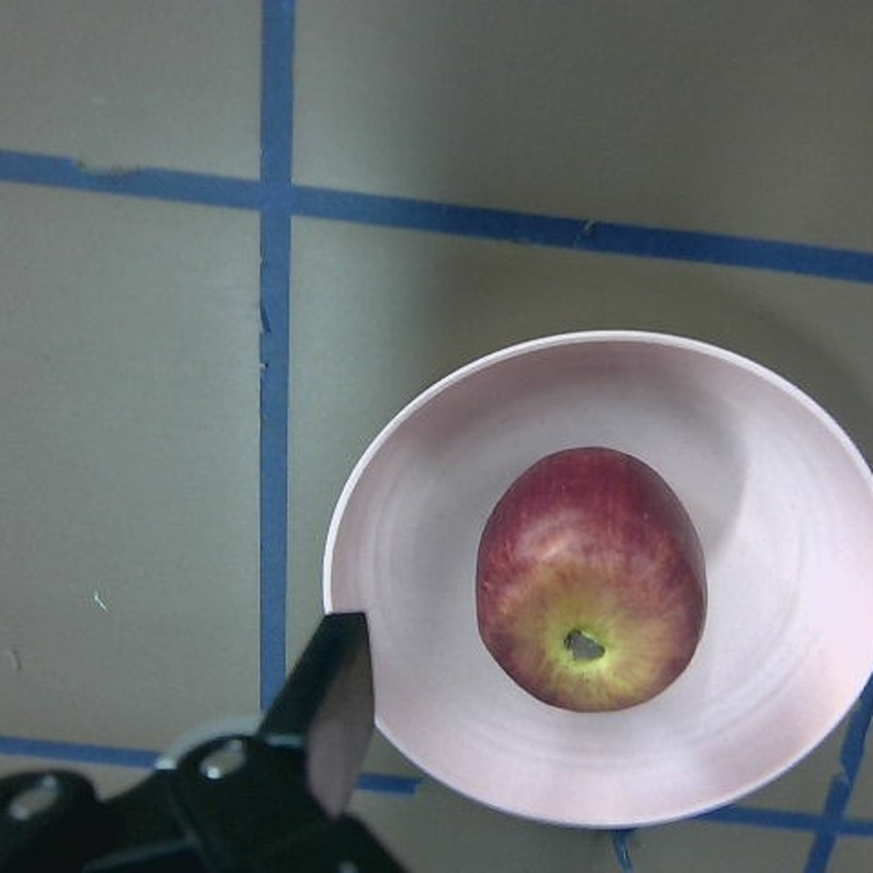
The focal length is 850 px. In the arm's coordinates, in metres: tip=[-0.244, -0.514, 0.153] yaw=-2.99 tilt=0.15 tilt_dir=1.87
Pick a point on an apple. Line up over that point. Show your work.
Apple: at (590, 571)
Where the gripper would land: (595, 409)
Gap right in the image ≈ -0.004 m
Gap up in the image ≈ -0.027 m
Image right, in the arm's axes = (cos(yaw), sin(yaw)) = (cos(-2.99), sin(-2.99)) = (-0.989, -0.151)
Image up, in the arm's axes = (-sin(yaw), cos(yaw)) = (0.151, -0.989)
Move = gap right × image right + gap up × image up = -0.004 × (-0.989, -0.151) + (-0.027) × (0.151, -0.989) = (0.000, 0.027) m
New position = tip + move = (-0.244, -0.514) + (0.000, 0.027) = (-0.244, -0.487) m
Distance to move = √(0.000² + 0.027²) = 0.027 m
Lined up already (within 0.02 m)? 0.027 ≥ 0.02, so no
